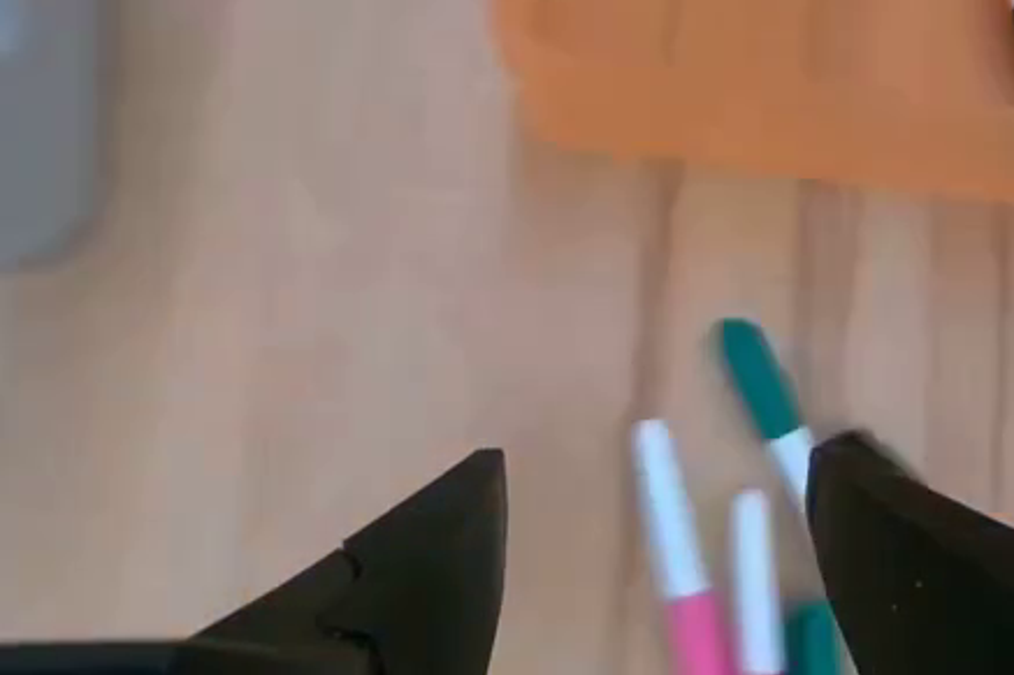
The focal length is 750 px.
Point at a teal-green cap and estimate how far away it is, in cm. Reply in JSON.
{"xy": [757, 379], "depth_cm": 22.4}
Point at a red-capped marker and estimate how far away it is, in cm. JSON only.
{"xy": [757, 601], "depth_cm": 21.4}
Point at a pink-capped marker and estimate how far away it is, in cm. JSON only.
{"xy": [697, 629], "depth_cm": 21.0}
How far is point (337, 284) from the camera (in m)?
0.225
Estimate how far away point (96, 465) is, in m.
0.209
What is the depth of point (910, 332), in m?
0.240
